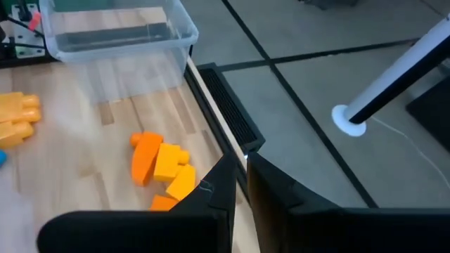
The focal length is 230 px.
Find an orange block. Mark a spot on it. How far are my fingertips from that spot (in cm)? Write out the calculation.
Where the fingertips would meet: at (246, 163), depth ~ 10.9 cm
Orange block: at (150, 140), depth ~ 43.2 cm
Forward = object depth - fingertip depth = 43.2 - 10.9 = 32.3 cm
Right of the fingertips ~ -14.9 cm
Down from the fingertips ~ 1.1 cm
Distance = sqrt(forward**2 + right**2 + down**2) = sqrt(32.3**2 + (-14.9)**2 + 1.1**2) = 35.6 cm
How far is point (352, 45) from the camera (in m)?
2.520
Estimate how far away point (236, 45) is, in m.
2.080
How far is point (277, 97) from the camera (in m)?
1.816
